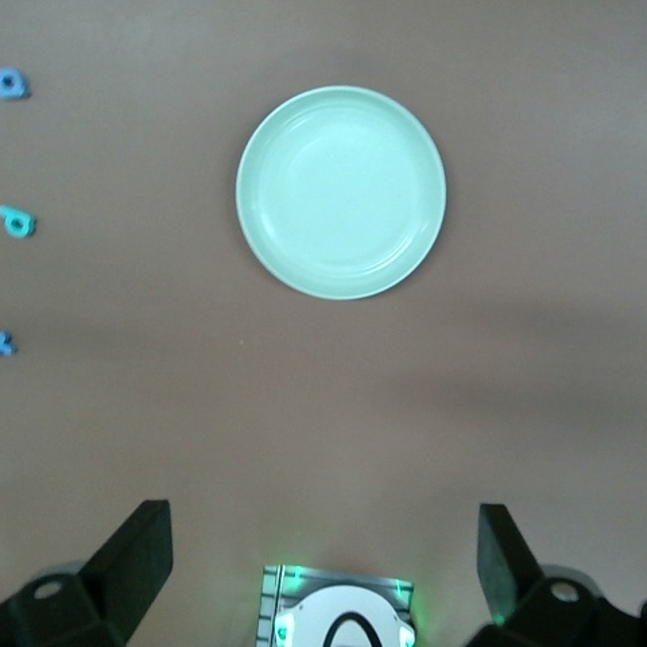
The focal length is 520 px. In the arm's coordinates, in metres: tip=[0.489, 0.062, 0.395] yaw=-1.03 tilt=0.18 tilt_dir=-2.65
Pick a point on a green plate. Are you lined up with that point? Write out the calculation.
Green plate: at (341, 178)
Going straight down, the gripper lands at: (352, 271)
Gap right in the picture: about -0.009 m
Gap up in the picture: about 0.093 m
Picture right, in the arm's axes = (cos(yaw), sin(yaw)) = (cos(-1.03), sin(-1.03)) = (0.515, -0.857)
Picture up, in the arm's axes = (-sin(yaw), cos(yaw)) = (0.857, 0.515)
Move = gap right * picture right + gap up * picture up = -0.009 * (0.515, -0.857) + 0.093 * (0.857, 0.515) = (0.075, 0.056) m
Goal = tip + move = (0.489, 0.062) + (0.075, 0.056) = (0.564, 0.118) m
Distance to move = sqrt(0.075^2 + 0.056^2) = 0.094 m
Lined up (within 0.02 m)? 0.094 >= 0.02, so no
